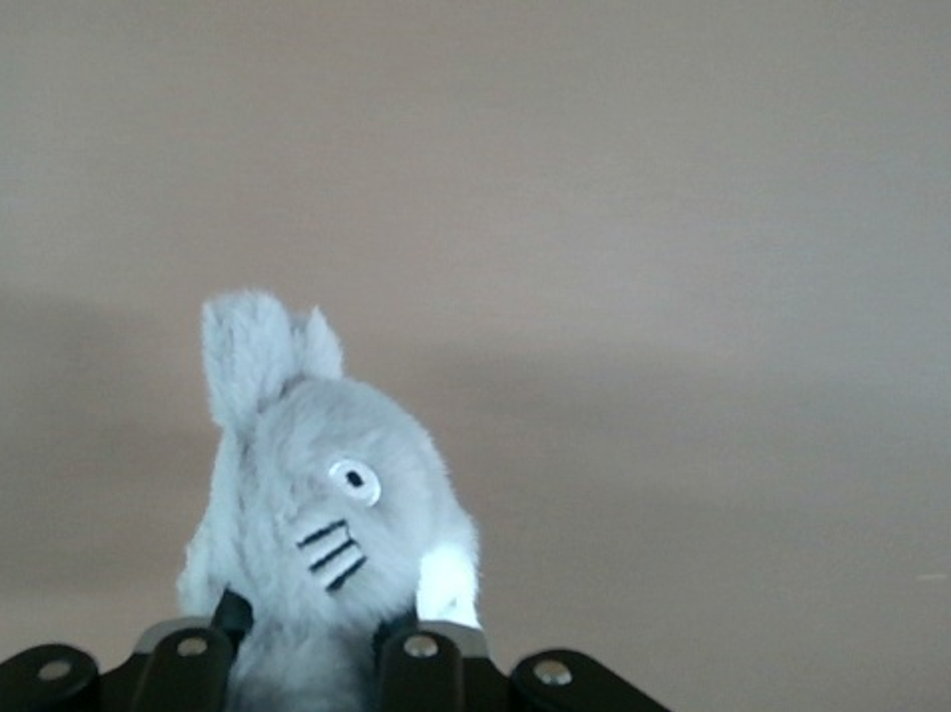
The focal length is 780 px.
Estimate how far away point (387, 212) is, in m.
0.323
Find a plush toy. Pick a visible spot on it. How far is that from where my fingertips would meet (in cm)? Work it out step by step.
Where the fingertips would meet: pixel (324, 617), depth: about 16.4 cm
Plush toy: pixel (337, 527), depth: about 12.7 cm
Ahead = object depth - fingertip depth = 12.7 - 16.4 = -3.7 cm
Right of the fingertips: about 0.5 cm
Down from the fingertips: about -2.9 cm
Total distance = sqrt(ahead^2 + right^2 + down^2) = sqrt((-3.7)^2 + 0.5^2 + (-2.9)^2) = 4.7 cm
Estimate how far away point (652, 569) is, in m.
0.355
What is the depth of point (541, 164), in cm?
33.3
